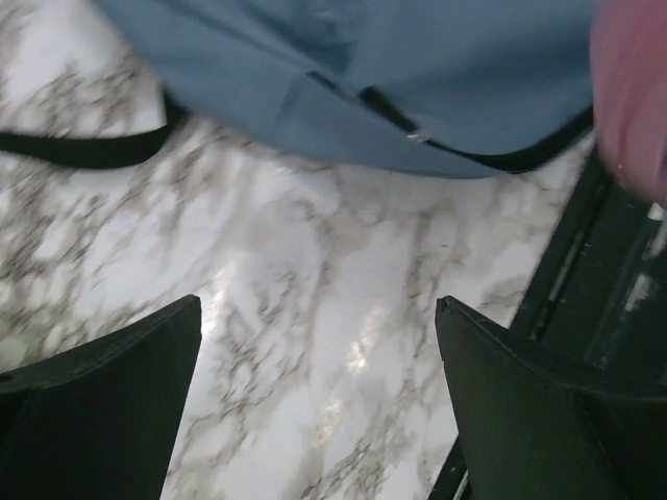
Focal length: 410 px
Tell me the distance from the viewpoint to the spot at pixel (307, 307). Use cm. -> 33.6 centimeters
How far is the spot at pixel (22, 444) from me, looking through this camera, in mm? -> 64 millimeters
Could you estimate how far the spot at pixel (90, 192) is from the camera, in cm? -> 31.2 centimeters
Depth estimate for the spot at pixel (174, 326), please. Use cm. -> 12.3 centimeters
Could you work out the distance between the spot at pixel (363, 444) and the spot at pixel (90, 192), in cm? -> 30.0 centimeters
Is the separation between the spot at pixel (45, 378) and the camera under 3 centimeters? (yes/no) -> No
